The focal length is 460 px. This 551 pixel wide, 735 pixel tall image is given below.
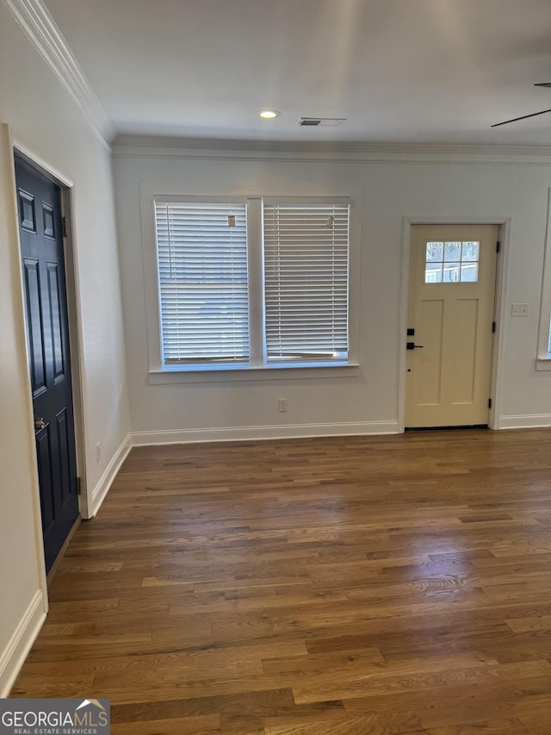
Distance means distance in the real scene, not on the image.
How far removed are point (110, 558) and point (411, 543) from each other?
173 centimetres

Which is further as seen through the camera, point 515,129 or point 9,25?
point 515,129

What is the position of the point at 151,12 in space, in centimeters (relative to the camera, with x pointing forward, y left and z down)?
(212, 58, -165)

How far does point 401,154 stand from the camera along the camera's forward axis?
4.28 m

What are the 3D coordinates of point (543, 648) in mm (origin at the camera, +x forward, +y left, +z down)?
(1895, -1115, 1167)

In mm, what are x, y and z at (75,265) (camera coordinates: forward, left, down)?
(2799, 1229, -624)

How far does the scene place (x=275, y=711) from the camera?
162 cm

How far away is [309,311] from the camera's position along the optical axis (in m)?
4.43

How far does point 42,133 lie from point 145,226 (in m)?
1.85

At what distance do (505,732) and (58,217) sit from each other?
3.13 meters

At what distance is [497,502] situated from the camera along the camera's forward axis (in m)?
3.19

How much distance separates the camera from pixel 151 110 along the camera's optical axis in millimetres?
3322

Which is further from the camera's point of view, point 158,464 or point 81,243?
point 158,464

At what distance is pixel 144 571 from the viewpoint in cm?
243

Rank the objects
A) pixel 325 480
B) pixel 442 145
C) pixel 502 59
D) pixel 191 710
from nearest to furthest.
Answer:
1. pixel 191 710
2. pixel 502 59
3. pixel 325 480
4. pixel 442 145

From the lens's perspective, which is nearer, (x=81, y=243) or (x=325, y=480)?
(x=81, y=243)

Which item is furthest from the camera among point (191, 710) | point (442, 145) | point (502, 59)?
point (442, 145)

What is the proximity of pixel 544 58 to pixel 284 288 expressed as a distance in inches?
98.1

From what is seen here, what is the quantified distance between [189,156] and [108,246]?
1127mm

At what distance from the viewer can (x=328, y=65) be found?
263 cm

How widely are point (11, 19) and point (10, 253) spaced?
100cm

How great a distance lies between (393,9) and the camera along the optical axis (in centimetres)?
210

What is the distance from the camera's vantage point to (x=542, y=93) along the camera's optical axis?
122 inches
